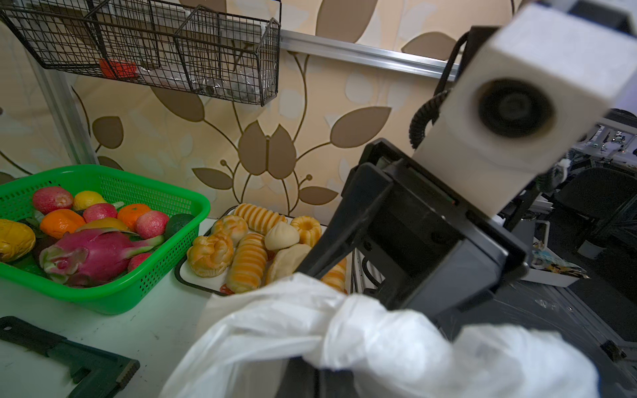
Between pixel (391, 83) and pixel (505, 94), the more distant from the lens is pixel (391, 83).
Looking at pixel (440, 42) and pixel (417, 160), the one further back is pixel (440, 42).
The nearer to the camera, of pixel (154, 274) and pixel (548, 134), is pixel (548, 134).
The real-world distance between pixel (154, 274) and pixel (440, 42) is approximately 67.1 cm.
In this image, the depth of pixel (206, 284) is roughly 42.7 cm.
